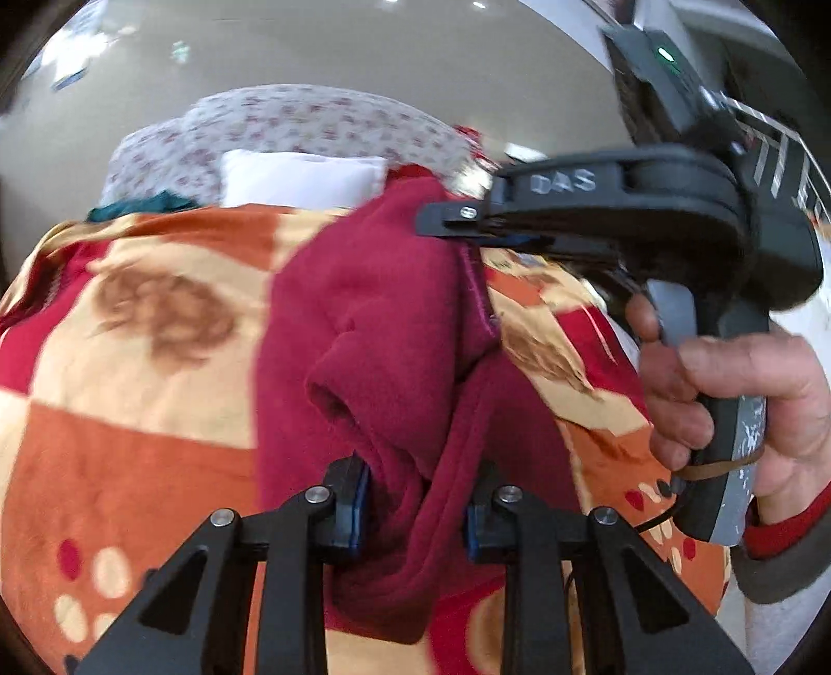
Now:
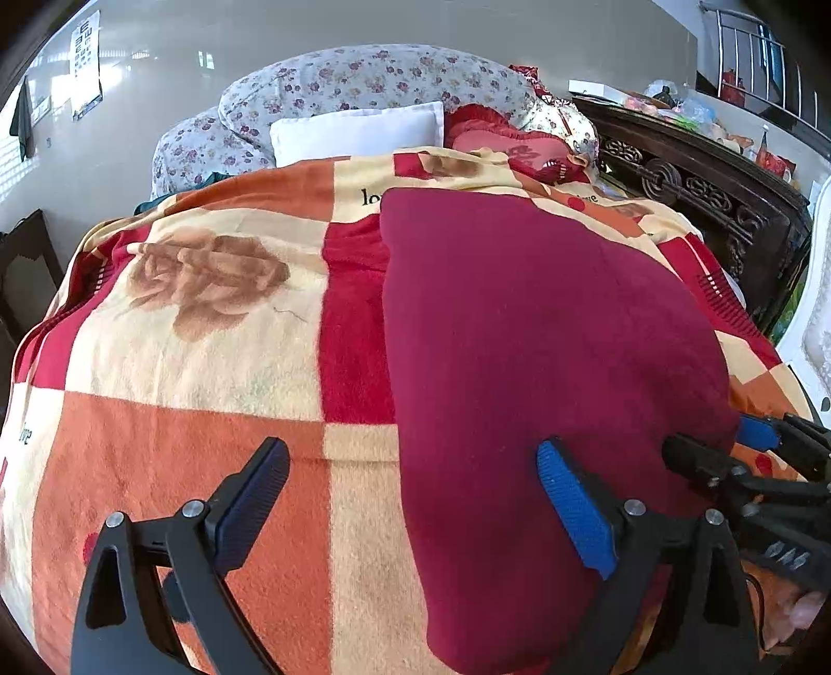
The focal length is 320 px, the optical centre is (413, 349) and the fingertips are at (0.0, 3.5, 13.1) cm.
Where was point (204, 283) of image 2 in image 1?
[166, 320]
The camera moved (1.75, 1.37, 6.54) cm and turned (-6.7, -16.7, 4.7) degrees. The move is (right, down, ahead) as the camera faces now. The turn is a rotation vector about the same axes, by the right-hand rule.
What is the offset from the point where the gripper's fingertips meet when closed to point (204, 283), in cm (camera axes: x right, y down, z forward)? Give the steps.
Same point in image 1: (166, 320)
Lens distortion: too large to triangulate
Depth ≈ 22.3 cm
Right of the camera ≈ -17.5 cm
Down from the camera ≈ -5.6 cm
From the fingertips = (right, down, depth) − fingertips = (-17.5, -5.6, 22.3) − (0.0, 3.5, 13.1) = (-17.5, -9.1, 9.2) cm
Between the fingers? no
